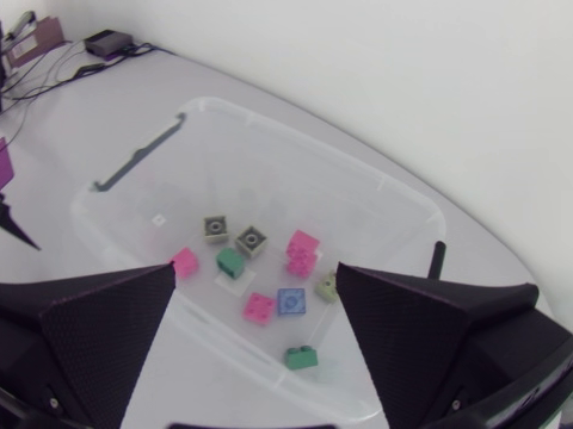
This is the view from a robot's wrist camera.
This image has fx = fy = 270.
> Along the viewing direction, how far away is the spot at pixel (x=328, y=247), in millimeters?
327 mm
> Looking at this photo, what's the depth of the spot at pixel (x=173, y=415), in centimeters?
23.3 cm
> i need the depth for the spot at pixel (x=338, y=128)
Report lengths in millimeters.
547 mm
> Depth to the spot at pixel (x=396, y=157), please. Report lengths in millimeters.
506 mm
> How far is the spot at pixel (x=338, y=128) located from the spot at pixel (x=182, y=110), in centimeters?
37.3 cm
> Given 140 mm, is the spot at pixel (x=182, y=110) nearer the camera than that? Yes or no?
no
